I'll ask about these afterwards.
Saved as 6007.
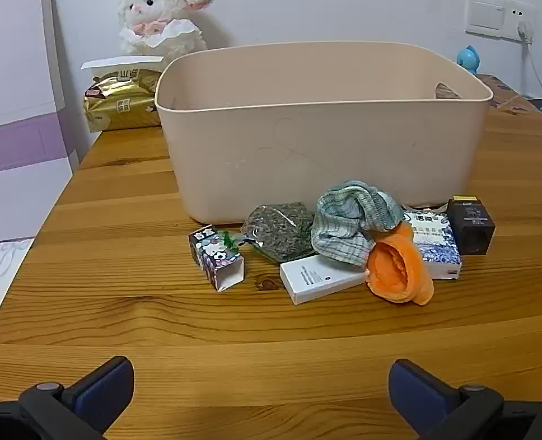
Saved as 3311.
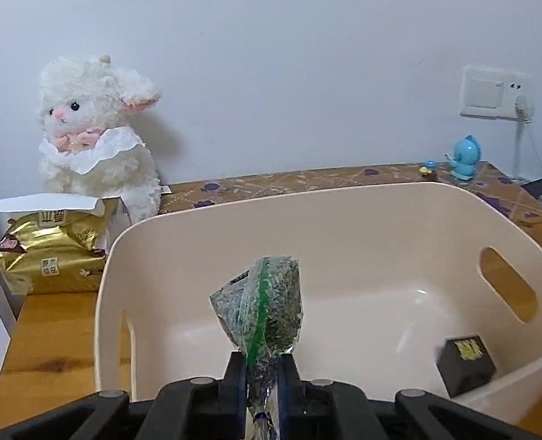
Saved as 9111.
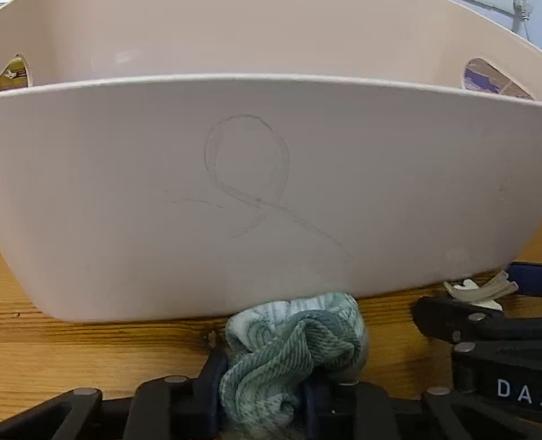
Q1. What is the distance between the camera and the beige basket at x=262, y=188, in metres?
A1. It's roughly 0.124 m from the lens.

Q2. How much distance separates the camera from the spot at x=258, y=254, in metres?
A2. Its depth is about 0.148 m.

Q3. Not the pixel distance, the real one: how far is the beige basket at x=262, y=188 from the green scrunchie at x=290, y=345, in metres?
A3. I'd say 0.046 m.

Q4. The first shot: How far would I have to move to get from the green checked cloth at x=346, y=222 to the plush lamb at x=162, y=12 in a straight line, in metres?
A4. roughly 0.517 m

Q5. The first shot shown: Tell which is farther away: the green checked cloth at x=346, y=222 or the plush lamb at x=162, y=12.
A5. The plush lamb, I'd say.

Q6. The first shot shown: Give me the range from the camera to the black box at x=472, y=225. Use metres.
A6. The depth is 0.330 m.

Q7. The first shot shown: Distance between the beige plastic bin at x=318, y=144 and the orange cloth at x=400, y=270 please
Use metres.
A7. About 0.116 m.

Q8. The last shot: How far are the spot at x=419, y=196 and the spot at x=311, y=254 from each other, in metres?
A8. Close to 0.045 m.

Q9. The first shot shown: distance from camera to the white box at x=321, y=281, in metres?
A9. Around 0.308 m.

